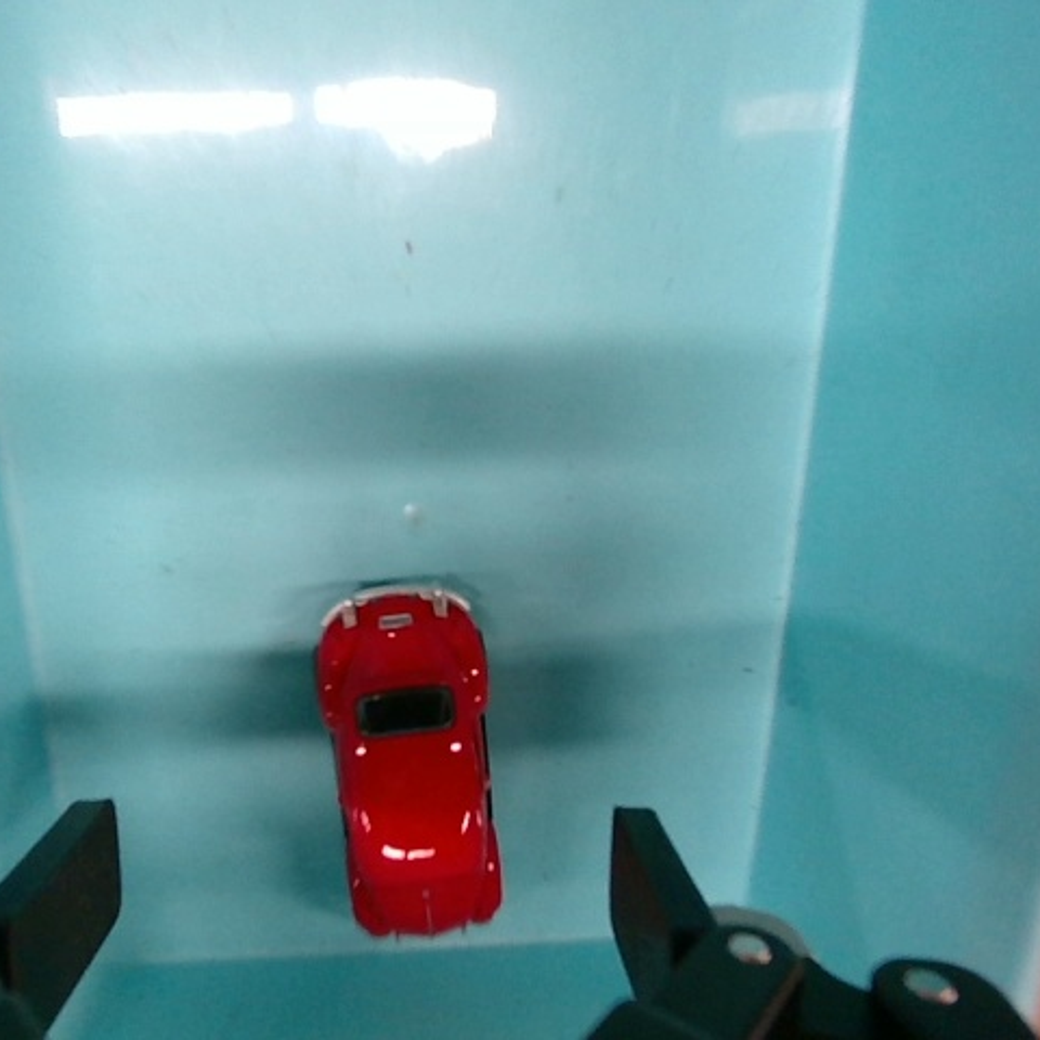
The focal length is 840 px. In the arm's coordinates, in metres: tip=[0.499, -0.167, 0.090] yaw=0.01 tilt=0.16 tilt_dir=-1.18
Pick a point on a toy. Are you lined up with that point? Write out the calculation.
Toy: pixel (412, 783)
Where the gripper would land: (370, 717)
Gap right in the picture ≈ 0.010 m
Gap up in the picture ≈ -0.017 m
Picture right, in the arm's axes = (cos(yaw), sin(yaw)) = (cos(0.01), sin(0.01)) = (1.000, 0.010)
Picture up, in the arm's axes = (-sin(yaw), cos(yaw)) = (-0.010, 1.000)
Move = gap right · picture right + gap up · picture up = 0.010 · (1.000, 0.010) + (-0.017) · (-0.010, 1.000) = (0.010, -0.017) m
Target = tip + move = (0.499, -0.167) + (0.010, -0.017) = (0.509, -0.184) m
Length of the move = √(0.010² + (-0.017)²) = 0.01972 m
Lined up (within 0.02 m)? 0.01972 < 0.02, so yes
